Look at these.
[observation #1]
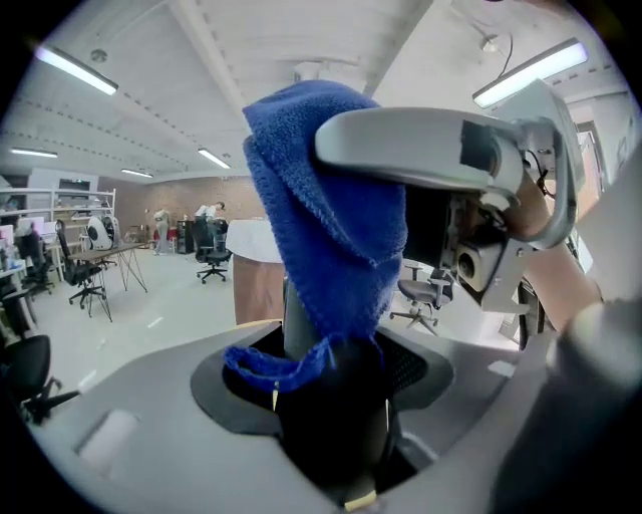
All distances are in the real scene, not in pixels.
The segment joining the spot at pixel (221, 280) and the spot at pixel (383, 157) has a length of 2.9 meters.
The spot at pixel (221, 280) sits 2.3 meters from the camera.
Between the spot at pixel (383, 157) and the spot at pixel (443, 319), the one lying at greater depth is the spot at pixel (443, 319).
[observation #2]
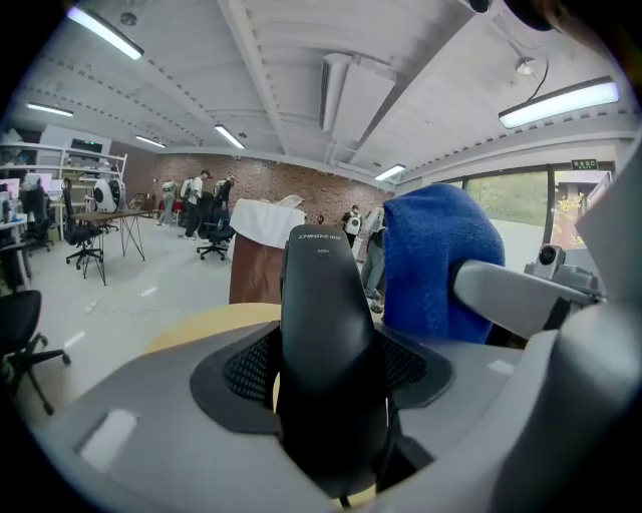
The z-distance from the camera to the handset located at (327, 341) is 0.1 meters.
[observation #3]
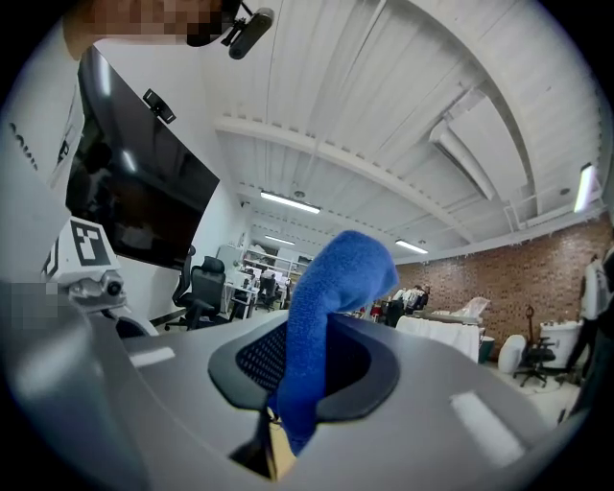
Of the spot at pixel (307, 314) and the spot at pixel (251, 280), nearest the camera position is the spot at pixel (307, 314).
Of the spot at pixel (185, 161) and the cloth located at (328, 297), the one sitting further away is the spot at pixel (185, 161).
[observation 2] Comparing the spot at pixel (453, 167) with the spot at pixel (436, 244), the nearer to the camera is the spot at pixel (436, 244).
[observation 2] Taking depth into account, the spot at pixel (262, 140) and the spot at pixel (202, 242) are 2.9 meters apart.
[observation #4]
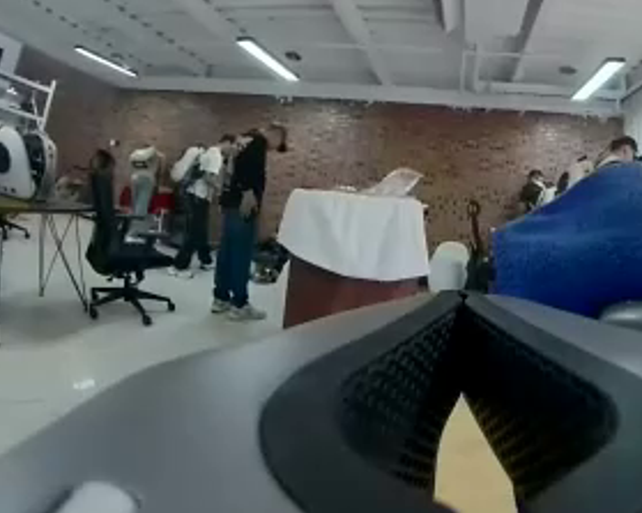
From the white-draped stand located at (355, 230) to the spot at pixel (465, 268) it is 3.0 meters.
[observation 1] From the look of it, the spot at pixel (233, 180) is 3.7 meters from the camera.
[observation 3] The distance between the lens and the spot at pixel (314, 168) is 2.2 meters.
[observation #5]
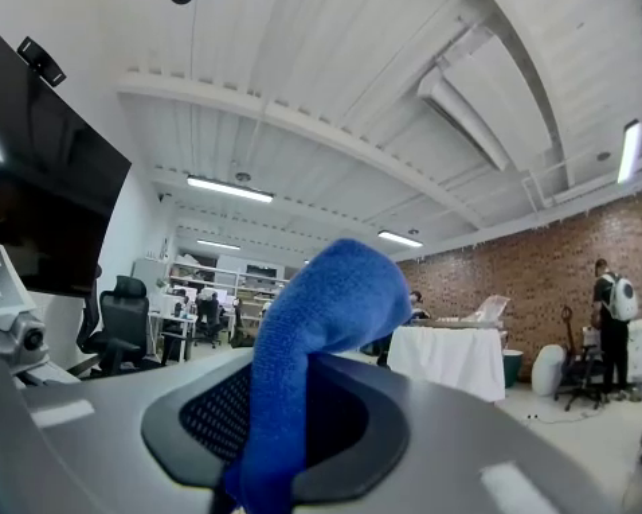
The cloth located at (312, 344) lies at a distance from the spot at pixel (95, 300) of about 2.3 meters.
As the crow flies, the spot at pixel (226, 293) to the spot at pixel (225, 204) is 1.8 meters.
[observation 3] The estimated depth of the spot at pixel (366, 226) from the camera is 3.5 meters.
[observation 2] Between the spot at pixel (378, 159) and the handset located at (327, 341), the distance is 4.2 meters.
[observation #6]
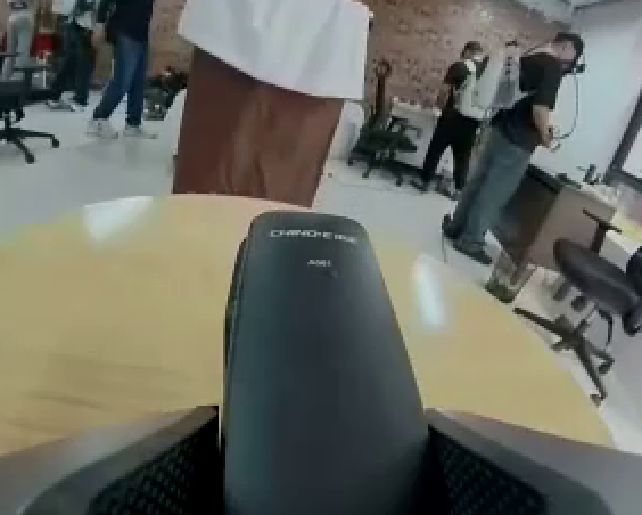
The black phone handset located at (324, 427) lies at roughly 0.1 meters from the camera.
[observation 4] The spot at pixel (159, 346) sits 2.4 meters from the camera.
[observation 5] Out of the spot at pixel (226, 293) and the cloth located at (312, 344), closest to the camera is the cloth located at (312, 344).
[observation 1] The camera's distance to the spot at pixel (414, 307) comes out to 1.6 meters.
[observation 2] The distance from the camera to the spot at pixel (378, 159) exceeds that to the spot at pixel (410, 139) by 1.2 meters.
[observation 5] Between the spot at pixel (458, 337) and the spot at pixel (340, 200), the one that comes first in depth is the spot at pixel (458, 337).
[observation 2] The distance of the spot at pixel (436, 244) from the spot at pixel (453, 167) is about 3.5 meters.
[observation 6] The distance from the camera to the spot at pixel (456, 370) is 0.3 meters.
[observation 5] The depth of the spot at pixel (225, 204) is 3.5 meters.
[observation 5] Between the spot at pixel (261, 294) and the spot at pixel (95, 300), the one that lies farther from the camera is the spot at pixel (261, 294).
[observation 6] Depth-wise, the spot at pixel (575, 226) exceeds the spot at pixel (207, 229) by 1.5 meters.
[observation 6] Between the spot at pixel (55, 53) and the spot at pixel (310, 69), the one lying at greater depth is the spot at pixel (55, 53).
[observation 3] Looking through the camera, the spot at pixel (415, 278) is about 3.7 meters away.
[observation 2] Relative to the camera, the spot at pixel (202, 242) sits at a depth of 2.7 meters.
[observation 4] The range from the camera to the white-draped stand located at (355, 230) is 1.0 meters.
